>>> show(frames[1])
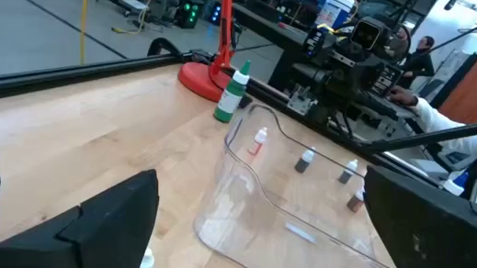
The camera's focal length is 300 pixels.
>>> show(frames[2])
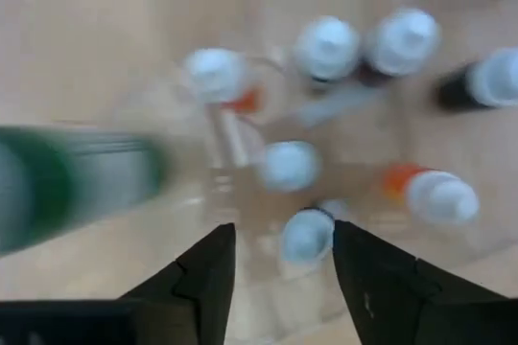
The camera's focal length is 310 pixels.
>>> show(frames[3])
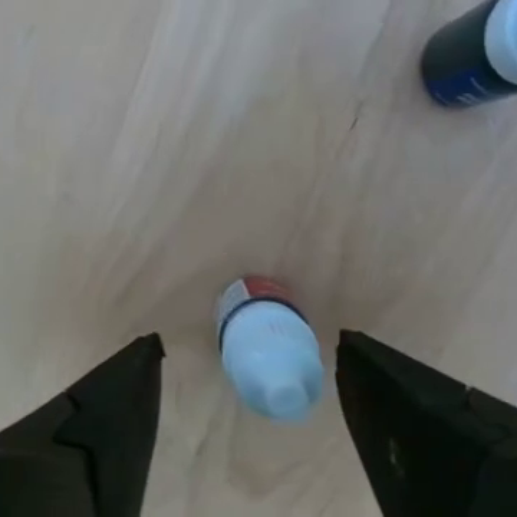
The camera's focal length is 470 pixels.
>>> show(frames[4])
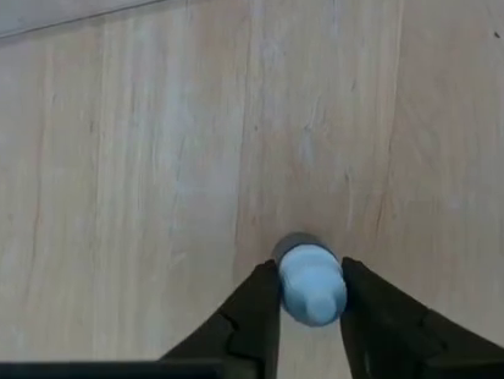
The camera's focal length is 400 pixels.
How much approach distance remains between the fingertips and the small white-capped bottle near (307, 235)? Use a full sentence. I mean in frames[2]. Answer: Measured along the approach axis, the fingertips are short of the small white-capped bottle near (307, 235) by 0.9 cm.
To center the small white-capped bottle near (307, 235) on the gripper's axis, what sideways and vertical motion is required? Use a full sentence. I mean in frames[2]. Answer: The horizontal and vertical correction to target the small white-capped bottle near (307, 235) is 1.1 cm to the right and 0.7 cm down.
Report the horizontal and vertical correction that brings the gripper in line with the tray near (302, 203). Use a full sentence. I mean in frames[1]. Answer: Lining the jaws up with the tray near (302, 203) requires a translation of 9.1 cm to the right and 19.6 cm down.
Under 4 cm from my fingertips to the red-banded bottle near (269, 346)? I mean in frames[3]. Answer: Yes.
